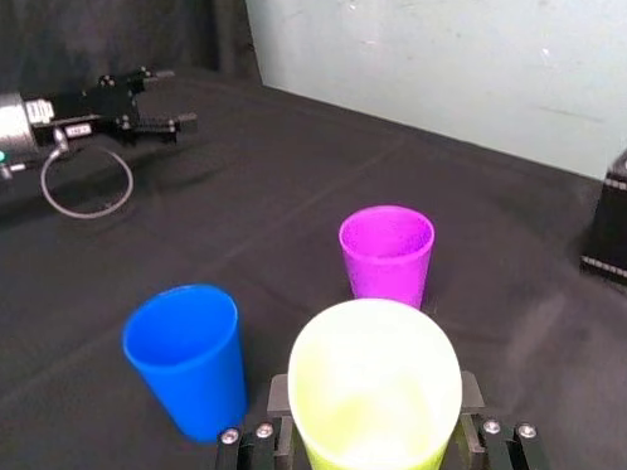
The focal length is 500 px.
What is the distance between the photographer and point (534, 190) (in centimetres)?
50.3

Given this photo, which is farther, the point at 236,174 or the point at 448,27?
the point at 448,27

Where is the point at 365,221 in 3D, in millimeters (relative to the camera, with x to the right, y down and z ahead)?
(38, -10, 360)

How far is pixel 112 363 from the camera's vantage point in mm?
373

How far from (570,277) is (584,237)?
0.062 meters

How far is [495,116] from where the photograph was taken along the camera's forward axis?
852 millimetres

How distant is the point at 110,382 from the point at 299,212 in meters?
0.240

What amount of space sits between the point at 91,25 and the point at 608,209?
2.878 feet

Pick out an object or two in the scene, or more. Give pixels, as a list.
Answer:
- yellow-green cup [373,398]

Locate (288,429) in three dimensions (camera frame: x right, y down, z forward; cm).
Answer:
(-0.8, 6.2, 15.8)

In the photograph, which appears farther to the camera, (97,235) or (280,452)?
(97,235)

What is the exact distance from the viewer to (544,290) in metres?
0.385

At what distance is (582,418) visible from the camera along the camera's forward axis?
11.48 inches

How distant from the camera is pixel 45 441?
0.323 m

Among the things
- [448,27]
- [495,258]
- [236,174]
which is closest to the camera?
[495,258]

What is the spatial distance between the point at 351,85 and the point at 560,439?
0.909 meters

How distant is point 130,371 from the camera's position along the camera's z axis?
364 mm

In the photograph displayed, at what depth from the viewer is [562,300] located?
0.374 m
